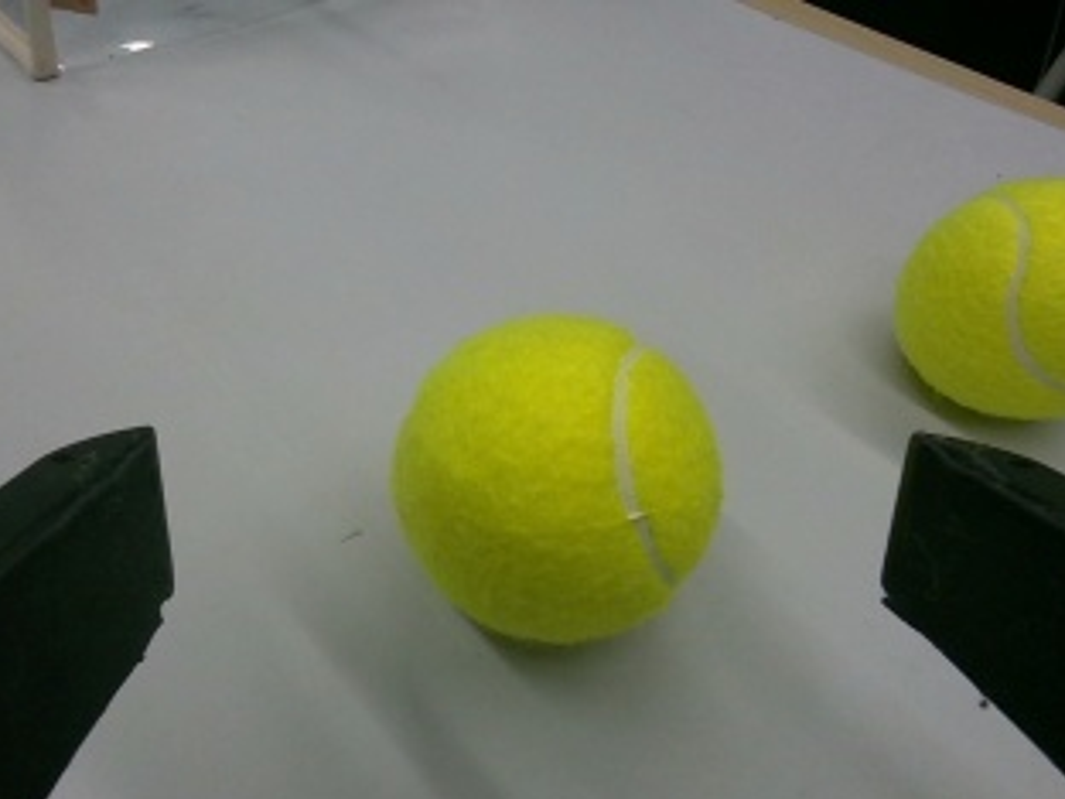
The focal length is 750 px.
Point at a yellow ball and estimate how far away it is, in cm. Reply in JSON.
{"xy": [1046, 278], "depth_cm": 17.8}
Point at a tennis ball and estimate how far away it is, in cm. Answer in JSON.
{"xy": [558, 459], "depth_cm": 12.4}
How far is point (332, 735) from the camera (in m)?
0.150
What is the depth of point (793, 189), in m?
0.298
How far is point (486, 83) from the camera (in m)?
0.339
